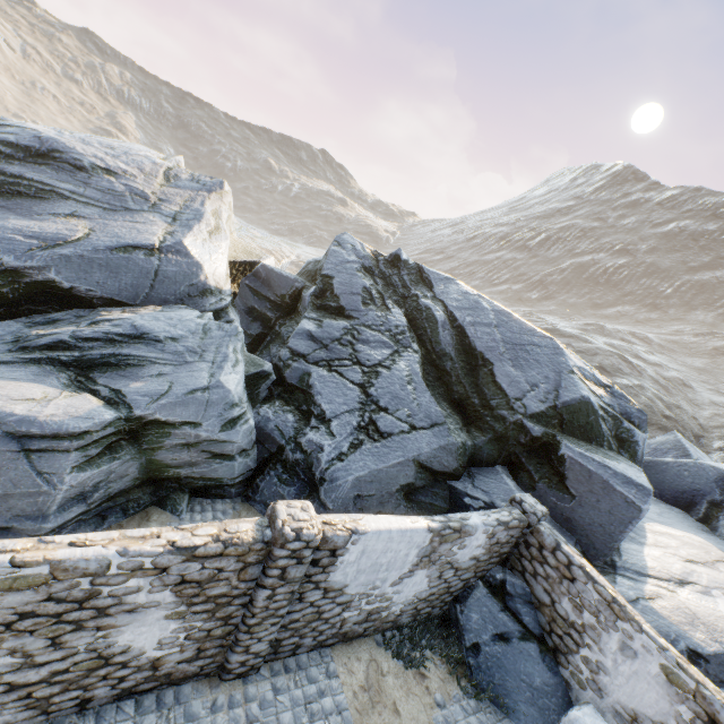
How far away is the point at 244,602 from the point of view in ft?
17.8

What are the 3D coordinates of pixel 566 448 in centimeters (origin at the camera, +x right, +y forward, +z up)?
(567, 1005, -240)

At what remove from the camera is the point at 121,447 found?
7480 mm

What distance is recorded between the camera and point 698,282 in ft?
201

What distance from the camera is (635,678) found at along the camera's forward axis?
6.51 m

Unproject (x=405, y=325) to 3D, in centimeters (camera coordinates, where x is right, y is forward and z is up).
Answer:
(153, 1275, 129)

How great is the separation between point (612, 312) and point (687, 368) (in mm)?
22419

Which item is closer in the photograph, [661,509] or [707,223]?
[661,509]

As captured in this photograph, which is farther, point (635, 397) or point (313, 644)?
point (635, 397)

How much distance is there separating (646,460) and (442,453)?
10.6 meters

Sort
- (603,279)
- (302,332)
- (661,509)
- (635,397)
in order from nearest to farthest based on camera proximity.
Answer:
(302,332), (661,509), (635,397), (603,279)

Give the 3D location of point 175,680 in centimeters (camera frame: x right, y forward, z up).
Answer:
(-289, 562, -494)

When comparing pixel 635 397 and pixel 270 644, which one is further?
pixel 635 397

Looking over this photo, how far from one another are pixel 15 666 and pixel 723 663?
12.1m

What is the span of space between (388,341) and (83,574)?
9.50 m

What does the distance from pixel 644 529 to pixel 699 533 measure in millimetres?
2315

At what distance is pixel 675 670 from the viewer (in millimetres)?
6117

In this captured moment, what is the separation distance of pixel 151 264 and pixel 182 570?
9744 mm

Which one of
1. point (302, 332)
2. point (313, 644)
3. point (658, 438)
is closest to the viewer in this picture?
point (313, 644)

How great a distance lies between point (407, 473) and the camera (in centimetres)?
923

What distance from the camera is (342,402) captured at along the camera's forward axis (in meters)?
10.0

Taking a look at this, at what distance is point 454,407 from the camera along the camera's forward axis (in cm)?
1175

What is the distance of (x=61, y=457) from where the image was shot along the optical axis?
6520 mm
